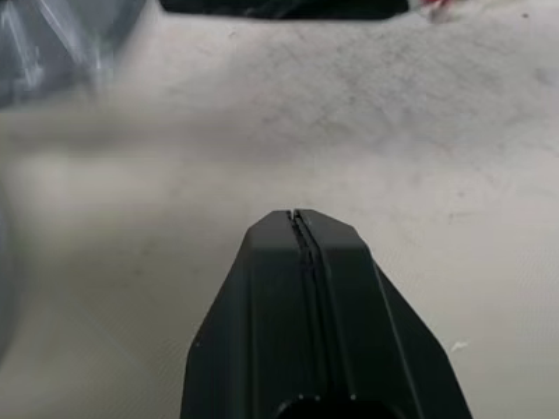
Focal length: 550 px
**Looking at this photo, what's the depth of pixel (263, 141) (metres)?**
0.150 m

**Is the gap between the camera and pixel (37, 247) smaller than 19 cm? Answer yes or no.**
yes

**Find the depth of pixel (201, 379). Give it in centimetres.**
6.5 cm

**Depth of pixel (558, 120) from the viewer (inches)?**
7.0 in

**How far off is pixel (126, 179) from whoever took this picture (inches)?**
5.3 in

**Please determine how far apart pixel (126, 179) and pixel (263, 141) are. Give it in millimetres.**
39 mm

